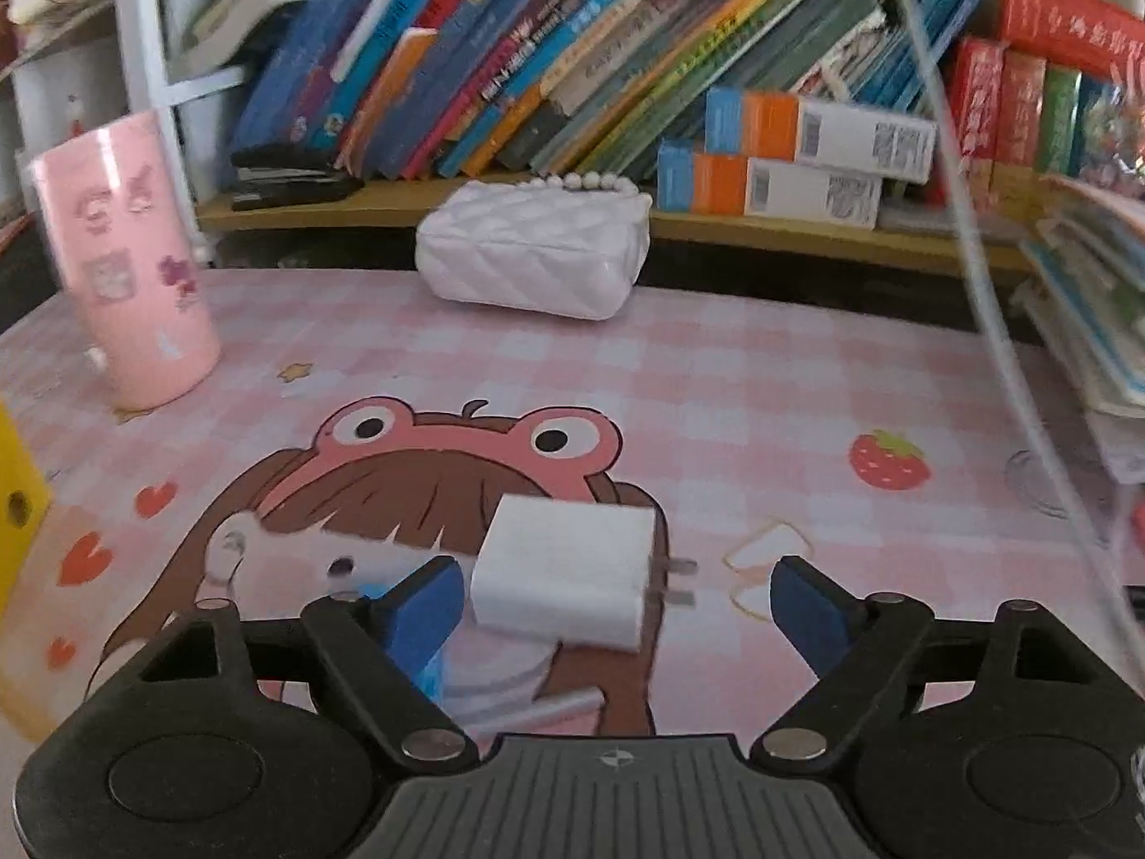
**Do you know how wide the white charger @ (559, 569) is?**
About 5.2 cm, judging by the image.

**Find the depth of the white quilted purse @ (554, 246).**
Maybe 30.8 cm.

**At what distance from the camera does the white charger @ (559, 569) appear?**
The camera is 17.6 cm from the white charger @ (559, 569).

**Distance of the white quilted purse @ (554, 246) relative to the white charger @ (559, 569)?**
That's roughly 18.8 cm.

